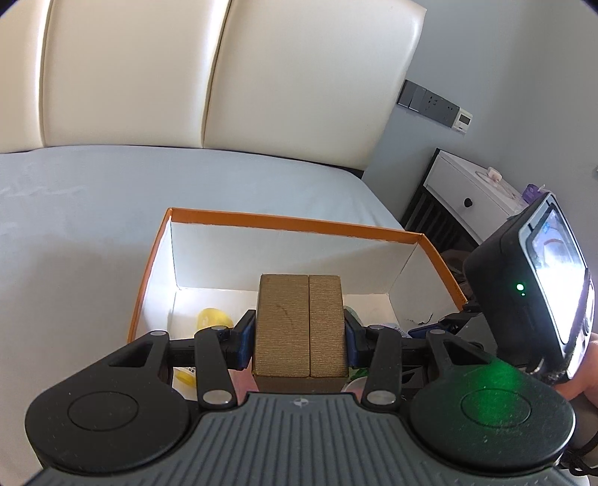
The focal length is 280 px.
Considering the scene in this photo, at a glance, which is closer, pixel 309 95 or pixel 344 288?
pixel 344 288

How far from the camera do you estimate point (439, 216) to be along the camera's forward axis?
104.0 cm

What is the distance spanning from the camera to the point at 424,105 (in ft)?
2.395

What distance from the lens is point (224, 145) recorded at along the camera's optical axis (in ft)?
2.027

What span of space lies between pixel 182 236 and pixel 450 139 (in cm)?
94.1

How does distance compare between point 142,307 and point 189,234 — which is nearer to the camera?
point 142,307

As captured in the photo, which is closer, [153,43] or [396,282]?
[396,282]

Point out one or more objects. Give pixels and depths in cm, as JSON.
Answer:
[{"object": "orange box", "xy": [291, 222], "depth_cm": 27.8}, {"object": "gold box", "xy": [299, 325], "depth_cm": 12.0}]

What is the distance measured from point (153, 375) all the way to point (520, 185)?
4.116ft

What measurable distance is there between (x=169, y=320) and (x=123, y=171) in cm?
36.9

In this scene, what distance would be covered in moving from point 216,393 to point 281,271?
258 mm

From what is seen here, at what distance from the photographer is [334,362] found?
111 millimetres

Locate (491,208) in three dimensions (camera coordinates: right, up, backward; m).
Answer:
(0.520, 0.112, -0.624)

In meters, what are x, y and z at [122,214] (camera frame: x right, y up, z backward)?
(-0.280, 0.056, -0.376)

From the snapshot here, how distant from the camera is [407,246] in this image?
1.065 ft

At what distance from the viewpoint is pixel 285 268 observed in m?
0.319

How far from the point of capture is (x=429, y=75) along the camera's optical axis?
0.664m

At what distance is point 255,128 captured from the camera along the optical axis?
603 mm
